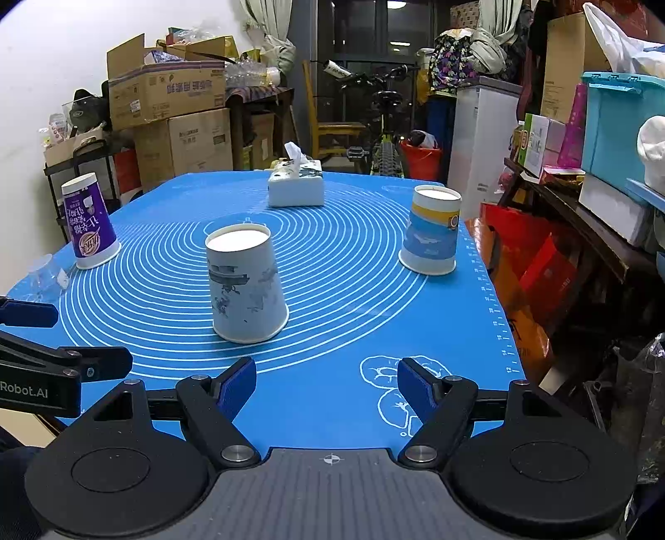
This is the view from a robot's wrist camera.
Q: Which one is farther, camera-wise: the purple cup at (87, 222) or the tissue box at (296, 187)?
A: the tissue box
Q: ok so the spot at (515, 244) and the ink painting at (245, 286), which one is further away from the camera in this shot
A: the spot at (515, 244)
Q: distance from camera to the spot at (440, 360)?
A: around 22.8 centimeters
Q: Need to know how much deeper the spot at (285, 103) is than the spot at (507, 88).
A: around 70.8 centimeters
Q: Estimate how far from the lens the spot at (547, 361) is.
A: around 57.2 centimeters
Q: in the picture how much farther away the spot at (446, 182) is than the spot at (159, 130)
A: around 107.3 centimeters
